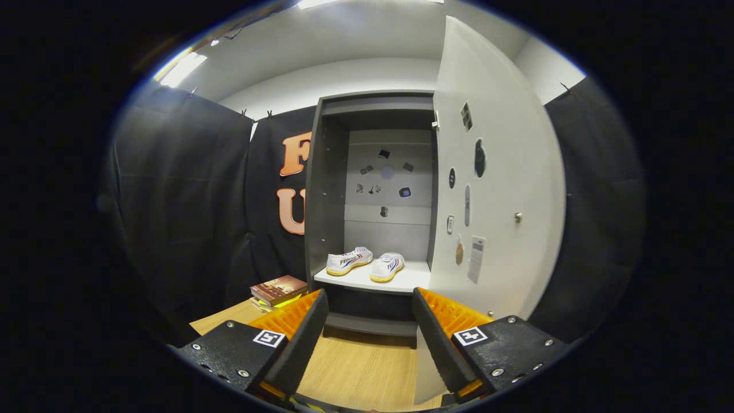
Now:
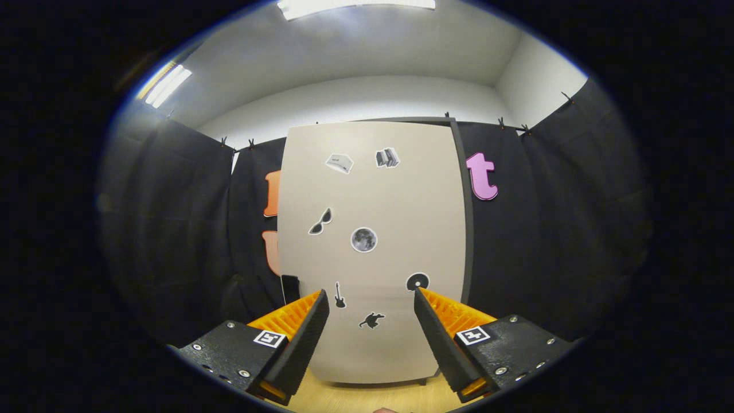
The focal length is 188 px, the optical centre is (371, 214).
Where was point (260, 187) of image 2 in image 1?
[277, 151]
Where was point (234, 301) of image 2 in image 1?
[243, 259]
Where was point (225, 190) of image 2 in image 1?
[243, 154]
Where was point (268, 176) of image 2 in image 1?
[285, 141]
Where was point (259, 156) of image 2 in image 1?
[277, 125]
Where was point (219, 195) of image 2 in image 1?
[238, 159]
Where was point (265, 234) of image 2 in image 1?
[279, 192]
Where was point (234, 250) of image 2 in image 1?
[248, 210]
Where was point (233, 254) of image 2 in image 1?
[247, 214]
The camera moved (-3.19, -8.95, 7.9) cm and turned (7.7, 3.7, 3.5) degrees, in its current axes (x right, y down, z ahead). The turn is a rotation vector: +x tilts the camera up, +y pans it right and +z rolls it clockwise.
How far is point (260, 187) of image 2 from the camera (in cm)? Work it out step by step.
In image 1: (277, 151)
Lens distortion: too large to triangulate
Depth by eye ≈ 84.4 cm
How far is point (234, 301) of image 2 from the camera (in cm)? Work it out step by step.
In image 1: (243, 259)
Lens distortion: too large to triangulate
Depth by eye ≈ 74.9 cm
